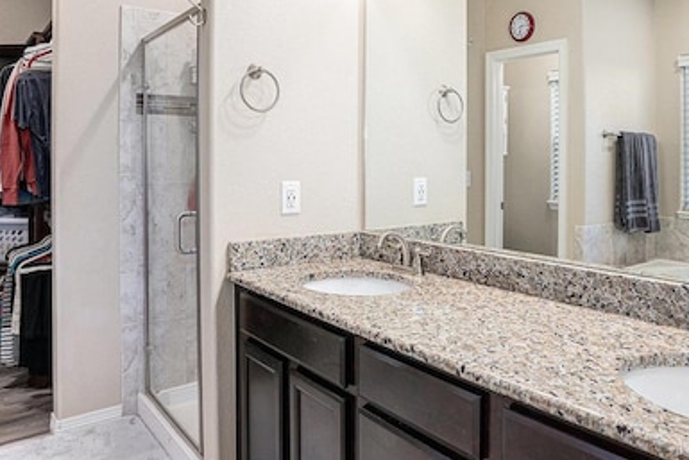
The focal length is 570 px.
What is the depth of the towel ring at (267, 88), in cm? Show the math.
Endpoints: (259, 65), (259, 114)
Physical size ≈ 17.4 cm
Size in the image = 114 - 65 = 49 px
Depth = focal length × physical size / size in the image = 570 × 17.4 / 49 = 202.4 cm
